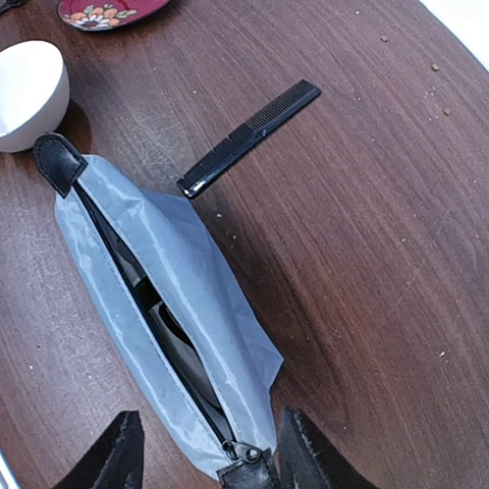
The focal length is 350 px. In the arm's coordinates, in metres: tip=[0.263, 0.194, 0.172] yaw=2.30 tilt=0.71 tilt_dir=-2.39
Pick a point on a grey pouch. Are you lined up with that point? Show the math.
Grey pouch: at (203, 361)
Where the gripper would land if it went straight down: (213, 394)
Gap right in the picture ~ -0.005 m
Gap up in the picture ~ 0.017 m
Picture right, in the arm's axes = (cos(yaw), sin(yaw)) = (cos(2.30), sin(2.30)) = (-0.666, 0.746)
Picture up, in the arm's axes = (-sin(yaw), cos(yaw)) = (-0.746, -0.666)
Move = gap right * picture right + gap up * picture up = -0.005 * (-0.666, 0.746) + 0.017 * (-0.746, -0.666) = (-0.009, -0.015) m
New position = tip + move = (0.263, 0.194) + (-0.009, -0.015) = (0.254, 0.179) m
Length of the move = sqrt((-0.009)**2 + (-0.015)**2) = 0.017 m
Lined up (within 0.02 m)? 0.017 < 0.02, so yes
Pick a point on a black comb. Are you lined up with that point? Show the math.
Black comb: at (259, 126)
Where the gripper would land if it went straight down: (213, 394)
Gap right in the picture ~ 0.045 m
Gap up in the picture ~ 0.212 m
Picture right, in the arm's axes = (cos(yaw), sin(yaw)) = (cos(2.30), sin(2.30)) = (-0.666, 0.746)
Picture up, in the arm's axes = (-sin(yaw), cos(yaw)) = (-0.746, -0.666)
Move = gap right * picture right + gap up * picture up = 0.045 * (-0.666, 0.746) + 0.212 * (-0.746, -0.666) = (-0.188, -0.108) m
New position = tip + move = (0.263, 0.194) + (-0.188, -0.108) = (0.075, 0.086) m
Length of the move = sqrt((-0.188)**2 + (-0.108)**2) = 0.217 m
Lined up (within 0.02 m)? 0.217 >= 0.02, so no
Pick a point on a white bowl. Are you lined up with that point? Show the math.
White bowl: at (14, 99)
Where the gripper would land if it went straight down: (213, 394)
Gap right in the picture ~ -0.202 m
Gap up in the picture ~ 0.260 m
Picture right, in the arm's axes = (cos(yaw), sin(yaw)) = (cos(2.30), sin(2.30)) = (-0.666, 0.746)
Picture up, in the arm's axes = (-sin(yaw), cos(yaw)) = (-0.746, -0.666)
Move = gap right * picture right + gap up * picture up = -0.202 * (-0.666, 0.746) + 0.260 * (-0.746, -0.666) = (-0.059, -0.324) m
New position = tip + move = (0.263, 0.194) + (-0.059, -0.324) = (0.204, -0.130) m
Length of the move = sqrt((-0.059)**2 + (-0.324)**2) = 0.329 m
Lined up (within 0.02 m)? 0.329 >= 0.02, so no
